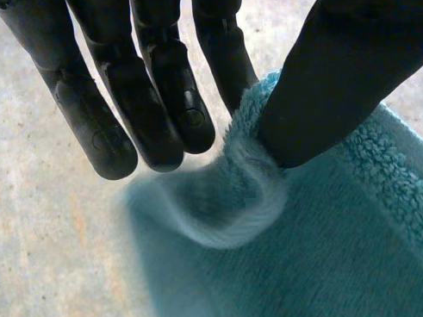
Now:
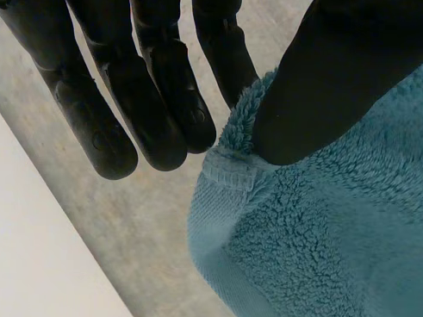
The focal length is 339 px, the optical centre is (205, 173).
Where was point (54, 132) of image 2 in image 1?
[8, 250]
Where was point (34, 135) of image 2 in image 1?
out of view
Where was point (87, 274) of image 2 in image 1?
out of view
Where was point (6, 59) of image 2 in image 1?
out of view
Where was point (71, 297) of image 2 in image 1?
out of view
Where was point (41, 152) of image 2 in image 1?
out of view
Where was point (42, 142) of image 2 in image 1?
out of view
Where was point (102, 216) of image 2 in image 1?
out of view
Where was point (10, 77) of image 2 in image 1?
out of view
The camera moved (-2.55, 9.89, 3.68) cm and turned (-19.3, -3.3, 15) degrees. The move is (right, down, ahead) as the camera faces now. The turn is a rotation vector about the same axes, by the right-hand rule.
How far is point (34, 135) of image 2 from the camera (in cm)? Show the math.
Same point in image 1: out of view, so can't triangulate
Depth by eye: about 69.3 cm
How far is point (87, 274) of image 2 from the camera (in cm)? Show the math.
Same point in image 1: out of view, so can't triangulate
Depth by eye: about 62.8 cm
